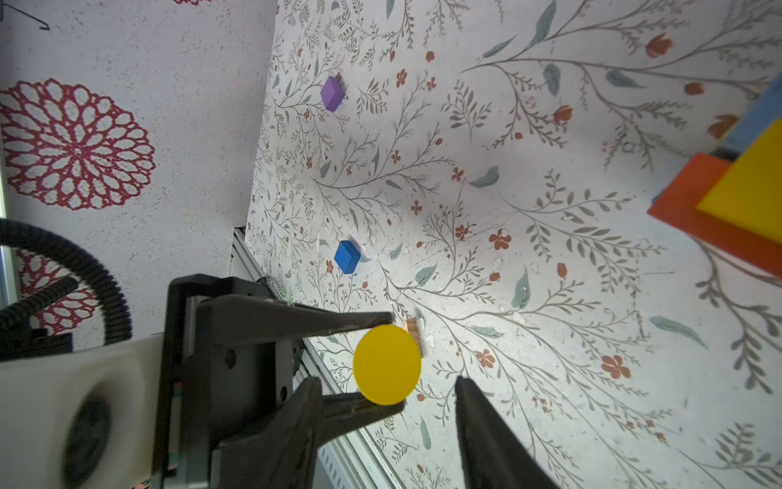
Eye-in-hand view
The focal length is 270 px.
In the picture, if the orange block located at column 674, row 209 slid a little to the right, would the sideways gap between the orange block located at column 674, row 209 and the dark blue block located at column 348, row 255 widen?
yes
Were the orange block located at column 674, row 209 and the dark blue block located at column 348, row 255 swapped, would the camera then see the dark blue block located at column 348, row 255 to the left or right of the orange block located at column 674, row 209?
right
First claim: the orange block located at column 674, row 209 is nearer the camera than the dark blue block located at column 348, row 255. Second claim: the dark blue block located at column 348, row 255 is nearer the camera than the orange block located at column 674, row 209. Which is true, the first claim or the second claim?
the first claim
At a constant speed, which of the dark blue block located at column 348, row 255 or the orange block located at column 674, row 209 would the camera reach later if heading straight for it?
the dark blue block
